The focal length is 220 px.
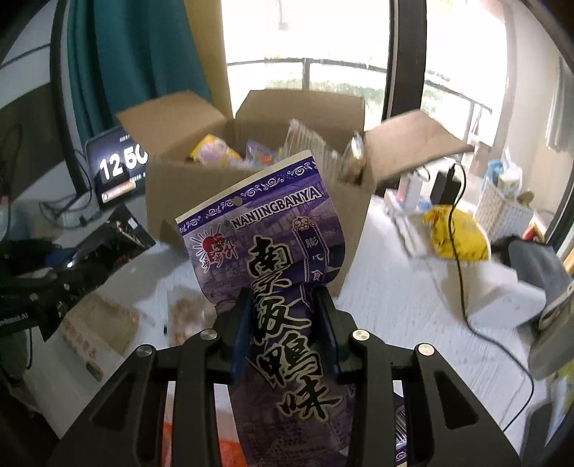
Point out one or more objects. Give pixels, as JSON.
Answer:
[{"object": "window", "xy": [323, 47]}]

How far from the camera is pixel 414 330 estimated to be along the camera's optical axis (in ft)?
0.66

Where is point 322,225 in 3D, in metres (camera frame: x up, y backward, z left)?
(0.005, -0.113, -0.020)

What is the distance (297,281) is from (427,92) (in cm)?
203.4

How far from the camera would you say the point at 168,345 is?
7.56 inches

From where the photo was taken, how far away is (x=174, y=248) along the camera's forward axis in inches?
11.87

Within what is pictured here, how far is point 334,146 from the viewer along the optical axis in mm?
382

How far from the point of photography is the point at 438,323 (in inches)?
7.98

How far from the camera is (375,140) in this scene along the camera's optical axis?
0.891 feet

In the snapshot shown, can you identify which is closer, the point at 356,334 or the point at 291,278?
the point at 356,334

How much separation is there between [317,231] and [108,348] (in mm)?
238

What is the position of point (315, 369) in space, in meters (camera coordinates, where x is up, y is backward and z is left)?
(-0.058, -0.083, -0.014)

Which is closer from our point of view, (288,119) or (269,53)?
(288,119)

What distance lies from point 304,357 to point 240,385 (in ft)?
0.12

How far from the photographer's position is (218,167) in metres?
0.21

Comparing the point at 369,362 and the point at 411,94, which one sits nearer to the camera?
the point at 369,362

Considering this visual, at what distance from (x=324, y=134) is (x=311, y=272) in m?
0.34

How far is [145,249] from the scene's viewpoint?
15.3 centimetres
